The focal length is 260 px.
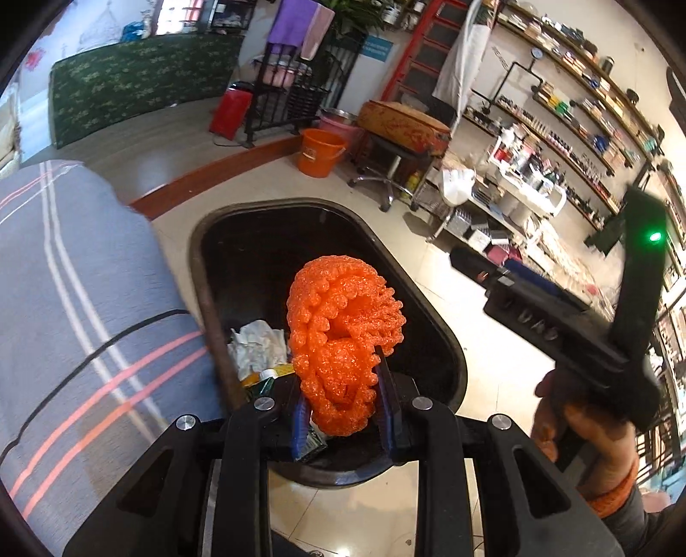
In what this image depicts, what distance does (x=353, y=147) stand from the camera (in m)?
1.761

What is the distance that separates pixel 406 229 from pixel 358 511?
1420 millimetres

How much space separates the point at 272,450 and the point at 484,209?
151.1 centimetres

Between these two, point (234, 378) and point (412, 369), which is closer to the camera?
point (234, 378)

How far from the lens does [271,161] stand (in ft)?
5.013

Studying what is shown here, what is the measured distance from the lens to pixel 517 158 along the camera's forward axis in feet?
3.605

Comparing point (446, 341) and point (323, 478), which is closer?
point (323, 478)

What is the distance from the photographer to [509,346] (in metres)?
1.189

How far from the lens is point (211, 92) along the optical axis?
1777 mm

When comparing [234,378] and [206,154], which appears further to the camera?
[206,154]

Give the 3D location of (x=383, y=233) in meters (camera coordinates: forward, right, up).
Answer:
(1.400, 0.217, 0.301)

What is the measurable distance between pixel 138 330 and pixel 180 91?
8.512ft

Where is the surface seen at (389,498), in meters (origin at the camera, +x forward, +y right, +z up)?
(0.595, 0.135, -0.624)

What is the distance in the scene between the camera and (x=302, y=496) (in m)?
0.539

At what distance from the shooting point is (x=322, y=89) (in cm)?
159.9

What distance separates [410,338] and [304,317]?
21.2 cm

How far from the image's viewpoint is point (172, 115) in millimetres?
1390
